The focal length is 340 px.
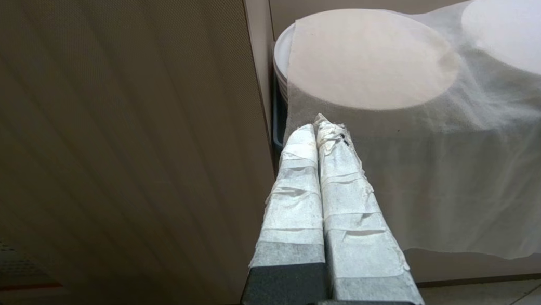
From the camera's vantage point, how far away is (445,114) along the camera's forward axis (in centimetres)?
36.1

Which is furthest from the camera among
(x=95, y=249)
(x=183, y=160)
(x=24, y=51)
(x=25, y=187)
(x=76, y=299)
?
(x=76, y=299)

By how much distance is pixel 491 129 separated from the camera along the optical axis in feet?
1.185

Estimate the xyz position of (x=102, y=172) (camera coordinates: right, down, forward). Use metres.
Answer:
(-0.192, 0.023, 0.392)

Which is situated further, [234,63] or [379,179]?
[379,179]

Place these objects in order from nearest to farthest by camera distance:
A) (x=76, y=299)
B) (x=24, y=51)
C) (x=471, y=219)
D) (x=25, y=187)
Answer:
(x=24, y=51) < (x=25, y=187) < (x=471, y=219) < (x=76, y=299)

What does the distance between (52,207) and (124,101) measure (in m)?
0.223

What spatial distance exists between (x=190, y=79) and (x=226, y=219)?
0.723ft

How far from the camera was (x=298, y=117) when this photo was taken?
38.3 centimetres

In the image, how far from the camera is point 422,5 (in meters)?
0.586

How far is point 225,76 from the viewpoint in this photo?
29.5 centimetres

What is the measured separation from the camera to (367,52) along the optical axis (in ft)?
1.437

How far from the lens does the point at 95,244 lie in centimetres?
50.8

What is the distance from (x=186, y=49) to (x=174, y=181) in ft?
0.583

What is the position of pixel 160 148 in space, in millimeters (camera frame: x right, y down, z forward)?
(-117, -4, 362)

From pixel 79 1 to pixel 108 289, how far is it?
21.08 inches

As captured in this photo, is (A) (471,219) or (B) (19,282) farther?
(B) (19,282)

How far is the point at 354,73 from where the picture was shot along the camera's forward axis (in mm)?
402

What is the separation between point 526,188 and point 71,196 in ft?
1.919

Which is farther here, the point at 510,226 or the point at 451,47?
the point at 510,226

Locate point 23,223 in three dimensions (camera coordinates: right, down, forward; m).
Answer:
(-0.334, 0.095, 0.466)

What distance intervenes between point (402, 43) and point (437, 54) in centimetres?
5.0

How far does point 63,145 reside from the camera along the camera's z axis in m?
0.361
